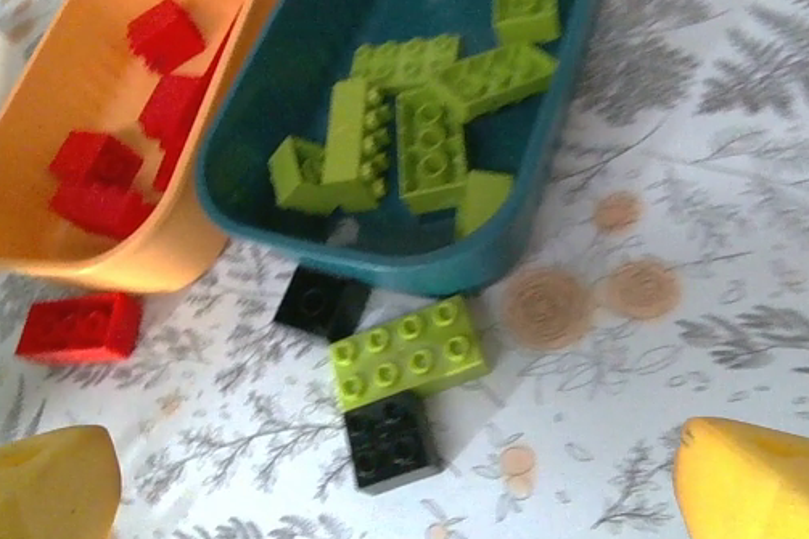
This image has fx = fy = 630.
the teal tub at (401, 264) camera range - 9.2 inches
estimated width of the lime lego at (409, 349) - 1.3 inches
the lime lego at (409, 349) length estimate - 2.6 inches
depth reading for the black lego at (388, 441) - 9.9 inches
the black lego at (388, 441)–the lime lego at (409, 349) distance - 1.5 inches
